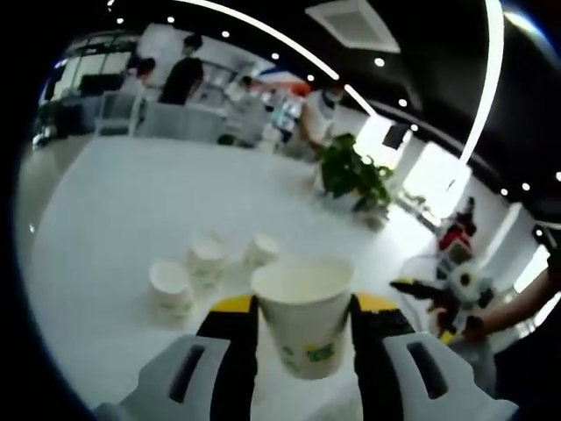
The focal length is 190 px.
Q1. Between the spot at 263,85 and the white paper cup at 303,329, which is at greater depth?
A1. spot at 263,85

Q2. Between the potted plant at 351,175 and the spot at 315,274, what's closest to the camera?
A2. spot at 315,274

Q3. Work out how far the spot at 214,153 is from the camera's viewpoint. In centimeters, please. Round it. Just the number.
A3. 77

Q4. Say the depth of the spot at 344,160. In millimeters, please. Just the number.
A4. 716

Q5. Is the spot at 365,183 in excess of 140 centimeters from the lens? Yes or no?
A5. No.

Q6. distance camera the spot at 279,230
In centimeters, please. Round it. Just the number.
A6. 50

